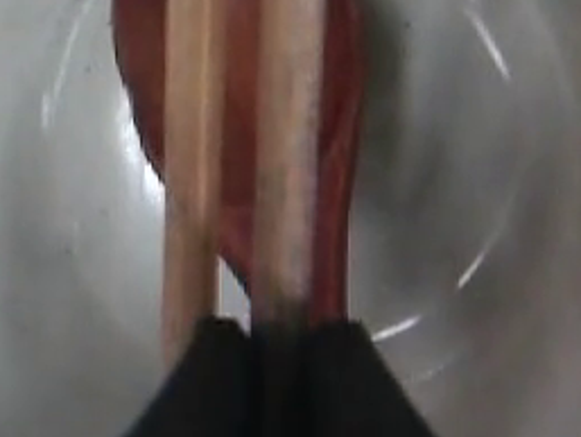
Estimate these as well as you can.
Input: How far is the spot at pixel (x=340, y=374) from where the picture was taken? Tell me briefly.
Output: Roughly 0.104 metres from the viewpoint.
Input: How far is the spot at pixel (x=460, y=161) from where the picture was taken? Tell me briefly.
Output: Roughly 0.176 metres from the viewpoint.
Input: How far is the spot at pixel (x=403, y=435) from where the picture was taken? Tell me briefly.
Output: Roughly 0.094 metres from the viewpoint.
Input: How far is the spot at pixel (x=295, y=164) from where the picture was taken? Tell me briefly.
Output: Roughly 0.118 metres from the viewpoint.
